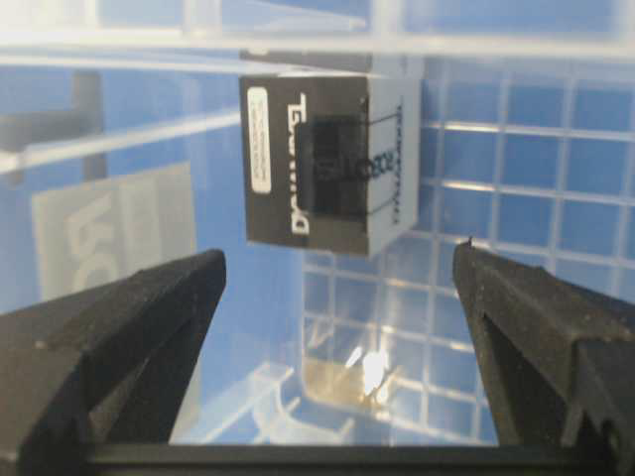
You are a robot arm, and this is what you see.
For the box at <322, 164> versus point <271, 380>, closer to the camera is the box at <322, 164>.
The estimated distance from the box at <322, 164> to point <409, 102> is 1.7 inches.
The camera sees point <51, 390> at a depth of 2.9 inches.
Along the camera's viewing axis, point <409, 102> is 9.0 inches out.
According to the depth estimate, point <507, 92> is 8.8 inches from the camera.
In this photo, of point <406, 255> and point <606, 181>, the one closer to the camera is point <606, 181>.
